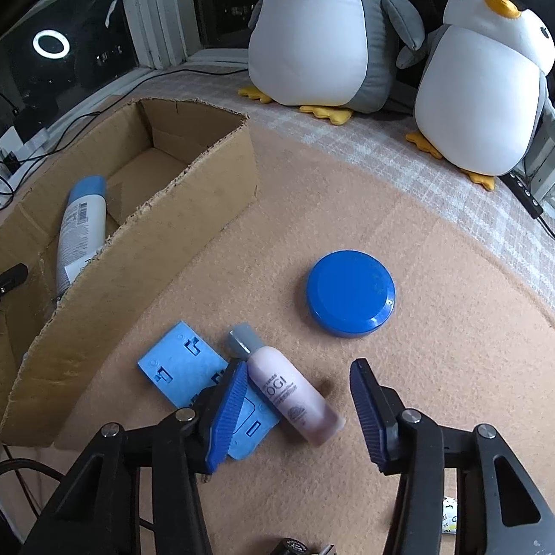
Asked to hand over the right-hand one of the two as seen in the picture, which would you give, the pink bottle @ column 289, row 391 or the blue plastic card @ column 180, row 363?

the pink bottle

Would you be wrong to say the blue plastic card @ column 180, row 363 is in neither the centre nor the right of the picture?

no

